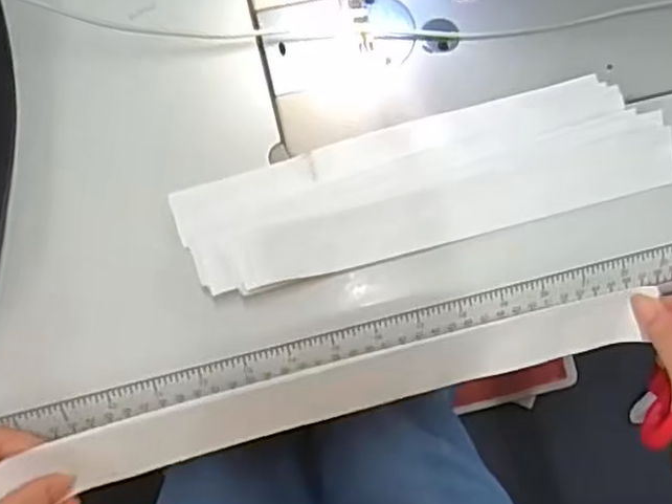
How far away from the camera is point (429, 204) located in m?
0.419

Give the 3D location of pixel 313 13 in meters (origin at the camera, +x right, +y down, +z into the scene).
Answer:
(-0.014, -0.155, 0.466)

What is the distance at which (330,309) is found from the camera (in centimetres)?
41.4

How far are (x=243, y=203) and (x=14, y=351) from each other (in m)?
0.150

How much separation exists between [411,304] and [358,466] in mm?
171

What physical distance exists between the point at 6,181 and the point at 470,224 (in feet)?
0.888

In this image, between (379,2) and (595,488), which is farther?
(595,488)

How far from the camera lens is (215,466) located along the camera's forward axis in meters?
0.555

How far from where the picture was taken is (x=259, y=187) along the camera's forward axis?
0.427 meters

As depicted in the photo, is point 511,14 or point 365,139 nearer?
point 365,139

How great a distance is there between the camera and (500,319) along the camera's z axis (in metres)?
0.416

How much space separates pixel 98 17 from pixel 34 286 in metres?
0.175

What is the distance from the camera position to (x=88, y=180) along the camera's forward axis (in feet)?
1.417

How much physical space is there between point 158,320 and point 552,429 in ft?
2.613

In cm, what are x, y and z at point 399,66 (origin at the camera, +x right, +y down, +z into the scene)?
(4.1, -11.8, 45.4)

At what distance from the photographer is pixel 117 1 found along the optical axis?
0.475 meters

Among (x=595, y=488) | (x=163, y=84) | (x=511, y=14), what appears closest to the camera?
(x=163, y=84)

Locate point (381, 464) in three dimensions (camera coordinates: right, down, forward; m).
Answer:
(0.033, 0.154, 0.519)

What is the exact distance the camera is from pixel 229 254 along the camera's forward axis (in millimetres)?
405

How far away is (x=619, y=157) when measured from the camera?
417mm

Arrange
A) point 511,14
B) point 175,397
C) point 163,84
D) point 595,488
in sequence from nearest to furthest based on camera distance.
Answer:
point 175,397 → point 163,84 → point 511,14 → point 595,488

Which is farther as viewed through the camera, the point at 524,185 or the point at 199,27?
the point at 199,27

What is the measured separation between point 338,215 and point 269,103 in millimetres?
88
